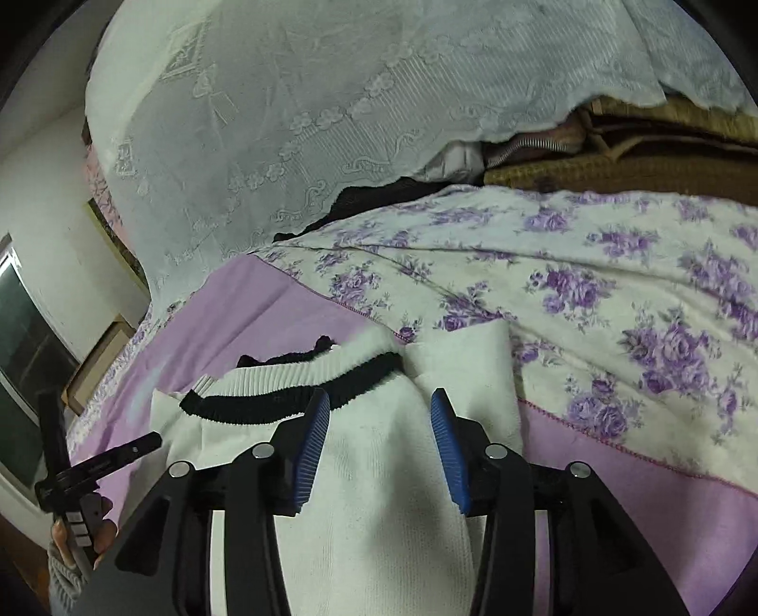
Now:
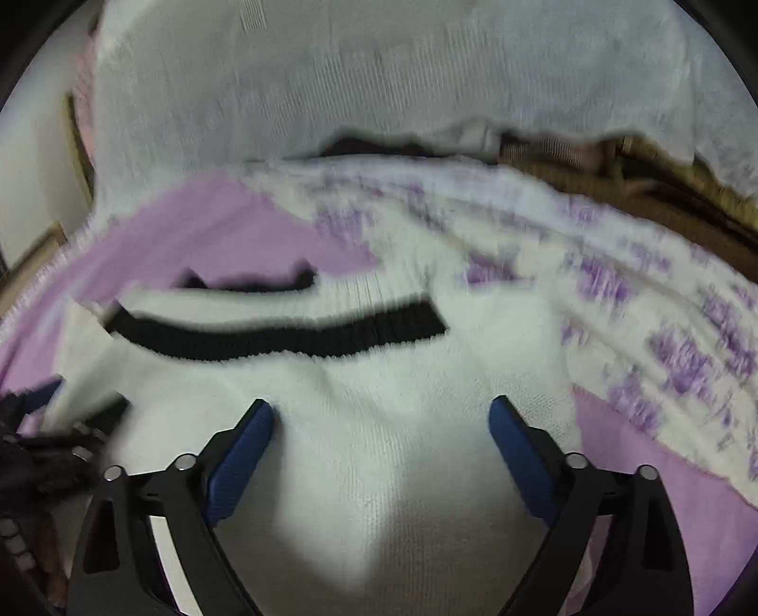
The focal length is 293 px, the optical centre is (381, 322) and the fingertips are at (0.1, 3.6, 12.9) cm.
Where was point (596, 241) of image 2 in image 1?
[560, 251]
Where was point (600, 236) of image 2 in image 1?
[566, 242]
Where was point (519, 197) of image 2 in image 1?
[489, 226]
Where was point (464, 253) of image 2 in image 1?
[442, 300]
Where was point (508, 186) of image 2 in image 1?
[482, 215]
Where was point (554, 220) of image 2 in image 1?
[519, 241]
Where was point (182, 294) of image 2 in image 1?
[234, 372]
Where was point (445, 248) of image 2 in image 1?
[427, 298]
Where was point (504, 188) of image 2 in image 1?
[478, 219]
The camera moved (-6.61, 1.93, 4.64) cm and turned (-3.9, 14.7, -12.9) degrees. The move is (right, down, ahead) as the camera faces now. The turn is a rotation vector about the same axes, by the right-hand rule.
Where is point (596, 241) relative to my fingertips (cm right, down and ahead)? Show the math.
Match in image 1: (560, 251)
Lens distortion: too large to triangulate
Depth ≈ 17.2 cm
Right of the camera ≈ 16.4 cm
Down from the camera ≈ -6.2 cm
Offset = (right, down, depth) − fingertips = (16.4, -6.2, 17.2) − (0.1, 3.6, 12.9) = (16.3, -9.8, 4.3) cm
Would closing now pinch that exact spot? no
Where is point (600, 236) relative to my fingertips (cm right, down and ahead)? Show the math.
Match in image 1: (566, 242)
Lens distortion: too large to triangulate
Depth ≈ 17.6 cm
Right of the camera ≈ 17.4 cm
Down from the camera ≈ -6.8 cm
Offset = (right, down, depth) − fingertips = (17.4, -6.8, 17.6) − (0.1, 3.6, 12.9) = (17.3, -10.4, 4.7) cm
Would closing now pinch that exact spot? no
